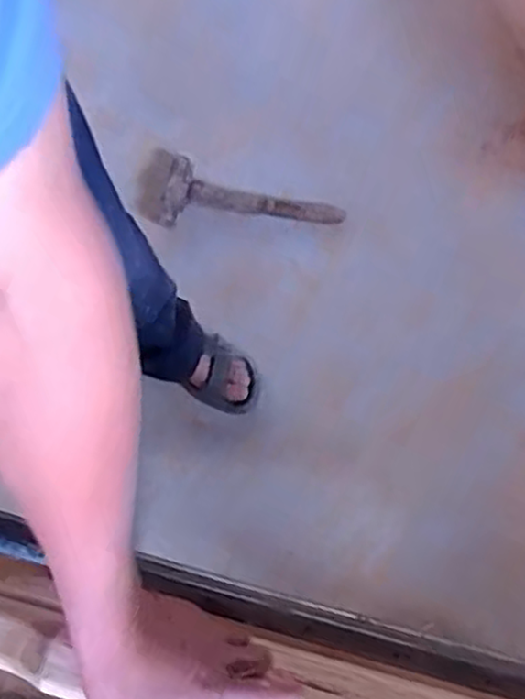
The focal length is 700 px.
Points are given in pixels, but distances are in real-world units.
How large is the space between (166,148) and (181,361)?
1.392 ft

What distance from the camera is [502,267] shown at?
1.269 m

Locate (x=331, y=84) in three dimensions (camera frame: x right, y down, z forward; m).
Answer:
(0.140, -0.504, 1.462)

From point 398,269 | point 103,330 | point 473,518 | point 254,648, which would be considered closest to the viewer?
point 103,330

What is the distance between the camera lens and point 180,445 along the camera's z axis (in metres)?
1.197

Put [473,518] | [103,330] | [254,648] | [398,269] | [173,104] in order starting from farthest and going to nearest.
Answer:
1. [173,104]
2. [398,269]
3. [473,518]
4. [254,648]
5. [103,330]

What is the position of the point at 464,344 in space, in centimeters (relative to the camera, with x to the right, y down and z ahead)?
(36.2, -0.4, 124.9)

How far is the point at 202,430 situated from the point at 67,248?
91.0 centimetres

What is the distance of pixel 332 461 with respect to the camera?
1.218 meters

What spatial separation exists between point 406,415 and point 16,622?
2.754ft

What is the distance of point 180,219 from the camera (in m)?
1.317

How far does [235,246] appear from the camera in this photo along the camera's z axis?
4.278 ft

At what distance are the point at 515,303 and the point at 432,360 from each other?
0.573 ft

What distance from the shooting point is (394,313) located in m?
1.276

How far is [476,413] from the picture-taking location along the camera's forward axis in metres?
1.223

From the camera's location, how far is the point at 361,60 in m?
1.475

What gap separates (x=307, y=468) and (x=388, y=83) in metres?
0.763

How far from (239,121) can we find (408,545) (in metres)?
0.865

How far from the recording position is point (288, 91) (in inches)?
58.04

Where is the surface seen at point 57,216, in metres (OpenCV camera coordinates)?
(-0.085, -0.054, 0.314)

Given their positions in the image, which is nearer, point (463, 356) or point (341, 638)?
point (341, 638)

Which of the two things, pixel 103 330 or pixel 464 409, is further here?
pixel 464 409

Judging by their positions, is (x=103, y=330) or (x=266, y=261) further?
(x=266, y=261)
